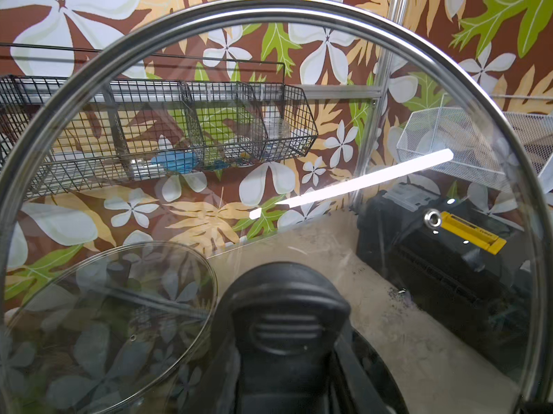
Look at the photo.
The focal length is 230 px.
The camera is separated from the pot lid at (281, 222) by 78.0cm.
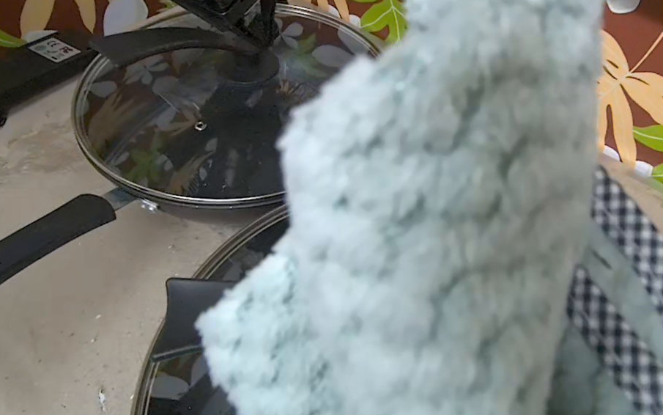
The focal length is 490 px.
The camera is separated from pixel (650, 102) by 53.9cm.
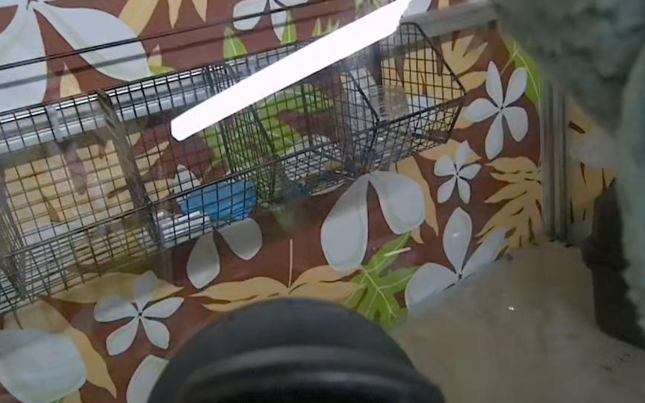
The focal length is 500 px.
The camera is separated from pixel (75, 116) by 46.8cm.
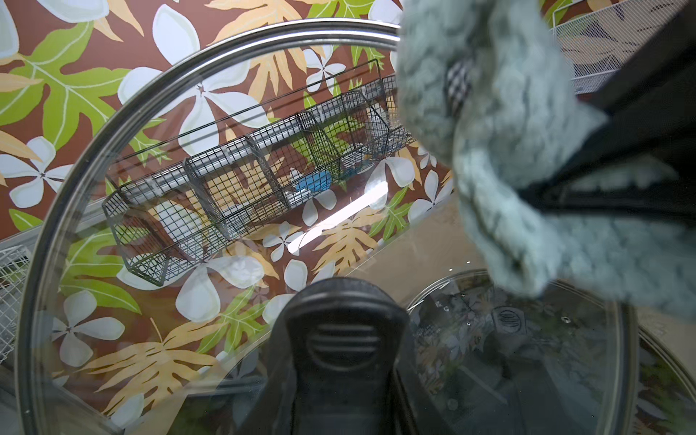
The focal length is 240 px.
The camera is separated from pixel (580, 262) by 9.2cm.
